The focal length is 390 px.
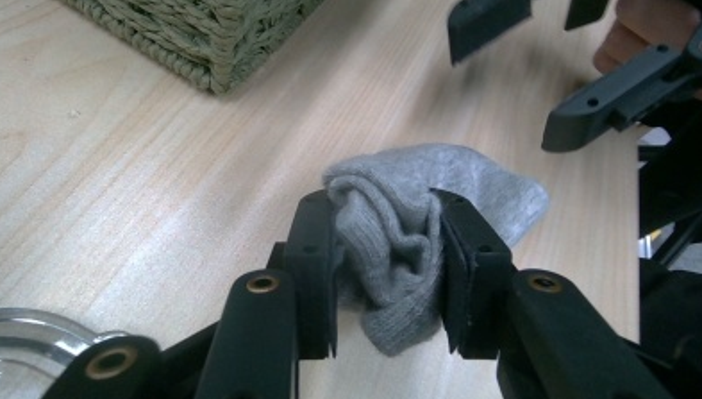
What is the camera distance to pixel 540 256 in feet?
0.56

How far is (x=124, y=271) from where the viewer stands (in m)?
0.11

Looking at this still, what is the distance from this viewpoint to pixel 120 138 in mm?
122

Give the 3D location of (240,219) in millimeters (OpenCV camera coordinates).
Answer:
(-36, 6, 126)

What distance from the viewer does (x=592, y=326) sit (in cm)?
5.7

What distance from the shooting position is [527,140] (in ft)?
0.66

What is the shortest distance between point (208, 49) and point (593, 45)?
0.28m

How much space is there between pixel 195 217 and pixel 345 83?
0.09m

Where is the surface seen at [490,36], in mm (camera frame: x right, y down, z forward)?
(58, -67, 160)

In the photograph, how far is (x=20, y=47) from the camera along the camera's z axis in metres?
0.12

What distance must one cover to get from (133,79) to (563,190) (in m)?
0.20

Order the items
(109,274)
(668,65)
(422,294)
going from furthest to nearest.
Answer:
1. (668,65)
2. (109,274)
3. (422,294)

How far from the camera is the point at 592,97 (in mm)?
128

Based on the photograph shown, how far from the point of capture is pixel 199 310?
0.11 m

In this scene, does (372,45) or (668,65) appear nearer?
(668,65)

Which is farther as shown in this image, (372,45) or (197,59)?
(372,45)

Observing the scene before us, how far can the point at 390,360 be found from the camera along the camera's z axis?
4.93 inches

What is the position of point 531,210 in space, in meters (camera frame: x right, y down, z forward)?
(0.045, 0.003, 0.097)

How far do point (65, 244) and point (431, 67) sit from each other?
17.0 centimetres

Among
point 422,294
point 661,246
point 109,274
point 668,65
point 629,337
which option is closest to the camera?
point 422,294

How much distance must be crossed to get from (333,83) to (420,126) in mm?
44

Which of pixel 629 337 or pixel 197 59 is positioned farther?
pixel 629 337

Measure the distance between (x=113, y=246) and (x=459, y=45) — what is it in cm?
14.4
